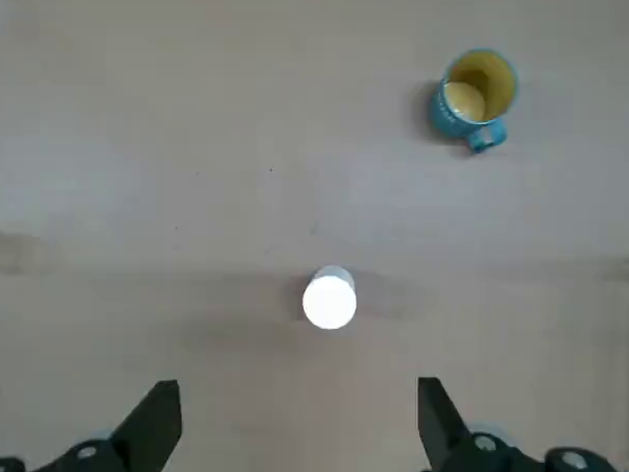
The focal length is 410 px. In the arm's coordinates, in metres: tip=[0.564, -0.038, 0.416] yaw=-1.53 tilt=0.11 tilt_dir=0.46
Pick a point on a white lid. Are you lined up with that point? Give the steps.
White lid: pixel (338, 310)
Spot straight below the gripper: (329, 285)
Gap right in the picture ~ 0.009 m
Gap up in the picture ~ -0.027 m
Picture right, in the arm's axes = (cos(yaw), sin(yaw)) = (cos(-1.53), sin(-1.53)) = (0.041, -0.999)
Picture up, in the arm's axes = (-sin(yaw), cos(yaw)) = (0.999, 0.041)
Move = gap right * picture right + gap up * picture up = 0.009 * (0.041, -0.999) + (-0.027) * (0.999, 0.041) = (-0.027, -0.010) m
Target = tip + move = (0.564, -0.038) + (-0.027, -0.010) = (0.537, -0.048) m
Length of the move = sqrt((-0.027)**2 + (-0.010)**2) = 0.029 m
Lined up (within 0.02 m)? 0.029 >= 0.02, so no
